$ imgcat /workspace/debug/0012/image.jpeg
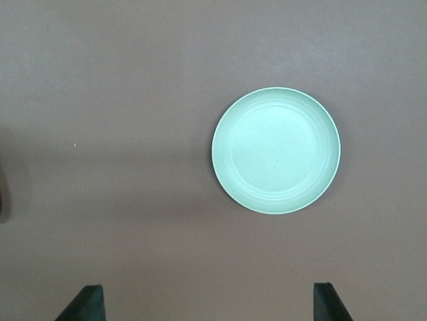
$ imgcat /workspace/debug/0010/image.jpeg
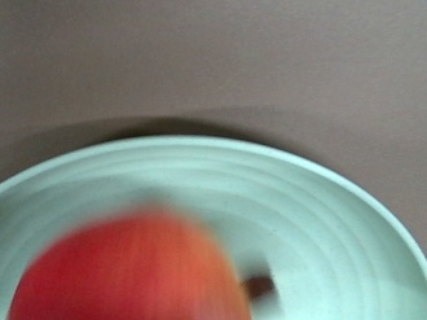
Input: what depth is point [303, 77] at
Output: Approx. 182 mm.
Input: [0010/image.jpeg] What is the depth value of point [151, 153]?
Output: Approx. 173 mm.
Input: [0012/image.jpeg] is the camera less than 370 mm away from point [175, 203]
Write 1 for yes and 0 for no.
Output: 0
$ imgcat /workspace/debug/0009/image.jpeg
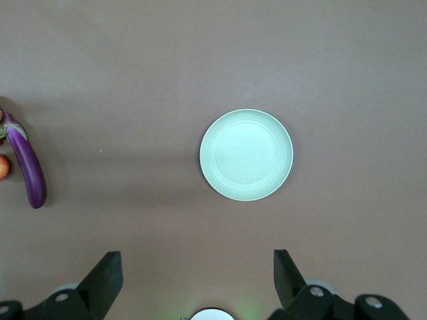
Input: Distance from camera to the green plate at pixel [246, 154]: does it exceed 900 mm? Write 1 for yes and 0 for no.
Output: 0
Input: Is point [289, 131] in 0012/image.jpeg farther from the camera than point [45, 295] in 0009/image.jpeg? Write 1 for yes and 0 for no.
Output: 0
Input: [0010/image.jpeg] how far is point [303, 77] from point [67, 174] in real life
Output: Approx. 90 mm.
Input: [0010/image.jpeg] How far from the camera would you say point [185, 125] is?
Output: Approx. 184 mm.
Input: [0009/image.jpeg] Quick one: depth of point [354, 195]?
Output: Approx. 646 mm.
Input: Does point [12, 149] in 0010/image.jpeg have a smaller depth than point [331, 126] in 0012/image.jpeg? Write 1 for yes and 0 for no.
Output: 1
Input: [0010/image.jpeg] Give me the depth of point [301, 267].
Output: Approx. 209 mm.
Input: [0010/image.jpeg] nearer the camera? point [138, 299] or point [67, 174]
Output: Point [138, 299].
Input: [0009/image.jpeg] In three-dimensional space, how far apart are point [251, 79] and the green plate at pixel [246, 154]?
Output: Approx. 178 mm.
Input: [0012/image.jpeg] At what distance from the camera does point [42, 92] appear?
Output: Approx. 663 mm.
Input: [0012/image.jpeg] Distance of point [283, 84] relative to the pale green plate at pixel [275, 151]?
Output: Approx. 117 mm.
